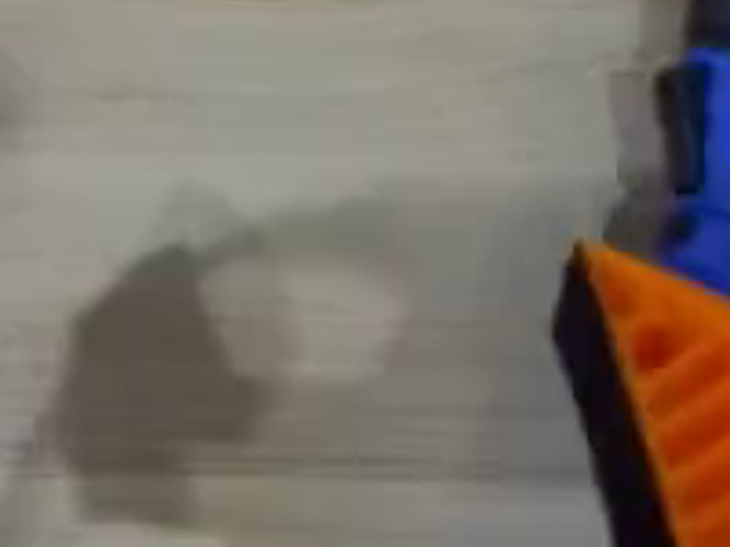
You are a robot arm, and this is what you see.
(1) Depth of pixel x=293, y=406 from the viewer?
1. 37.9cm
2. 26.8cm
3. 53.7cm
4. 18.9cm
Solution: 1
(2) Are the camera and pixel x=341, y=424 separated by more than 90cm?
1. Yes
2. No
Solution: 2
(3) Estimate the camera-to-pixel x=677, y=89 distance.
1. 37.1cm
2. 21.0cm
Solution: 1
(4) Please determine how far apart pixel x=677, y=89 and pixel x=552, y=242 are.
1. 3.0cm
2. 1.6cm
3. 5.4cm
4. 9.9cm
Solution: 3
